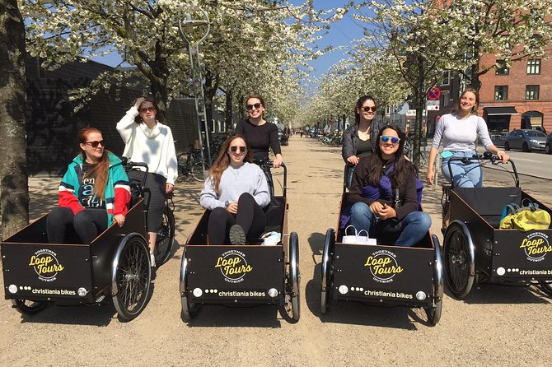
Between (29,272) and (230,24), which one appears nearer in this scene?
(29,272)

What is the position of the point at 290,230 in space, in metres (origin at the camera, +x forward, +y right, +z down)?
(6.92, 0.23, 0.75)

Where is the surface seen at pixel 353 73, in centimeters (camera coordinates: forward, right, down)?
(2645, 473, -668)

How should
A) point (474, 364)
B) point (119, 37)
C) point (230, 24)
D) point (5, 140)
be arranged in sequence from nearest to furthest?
point (474, 364), point (5, 140), point (119, 37), point (230, 24)

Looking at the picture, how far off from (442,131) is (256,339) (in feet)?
11.5

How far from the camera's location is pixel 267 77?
16734 millimetres

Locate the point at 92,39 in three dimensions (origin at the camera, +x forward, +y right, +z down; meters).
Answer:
(8.88, -3.74, -2.95)

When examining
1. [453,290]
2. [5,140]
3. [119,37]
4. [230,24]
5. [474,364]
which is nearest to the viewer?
[474,364]

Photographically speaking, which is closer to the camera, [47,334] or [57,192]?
[47,334]

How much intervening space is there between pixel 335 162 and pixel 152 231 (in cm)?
1665

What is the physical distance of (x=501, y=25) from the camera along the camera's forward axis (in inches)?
418

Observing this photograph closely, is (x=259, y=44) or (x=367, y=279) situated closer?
(x=367, y=279)

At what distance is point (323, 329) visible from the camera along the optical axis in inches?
139

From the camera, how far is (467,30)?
11.0m

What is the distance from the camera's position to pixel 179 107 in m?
26.6

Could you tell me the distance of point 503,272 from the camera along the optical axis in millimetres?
3732

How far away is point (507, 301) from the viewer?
13.5ft

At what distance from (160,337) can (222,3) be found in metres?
7.27

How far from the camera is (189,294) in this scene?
3375mm

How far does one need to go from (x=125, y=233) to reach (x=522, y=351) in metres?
3.31

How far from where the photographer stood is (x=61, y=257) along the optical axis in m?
3.33

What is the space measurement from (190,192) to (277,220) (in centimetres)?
672

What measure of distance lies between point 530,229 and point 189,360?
9.76 ft
